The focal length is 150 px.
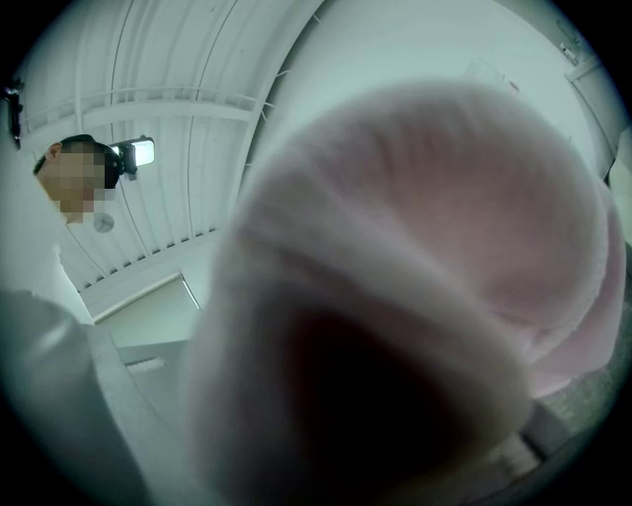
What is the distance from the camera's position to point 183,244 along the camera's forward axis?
244.6 centimetres

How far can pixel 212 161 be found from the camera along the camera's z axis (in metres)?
1.720

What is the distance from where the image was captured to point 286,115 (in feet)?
4.325

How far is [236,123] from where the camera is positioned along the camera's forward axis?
1.484 meters
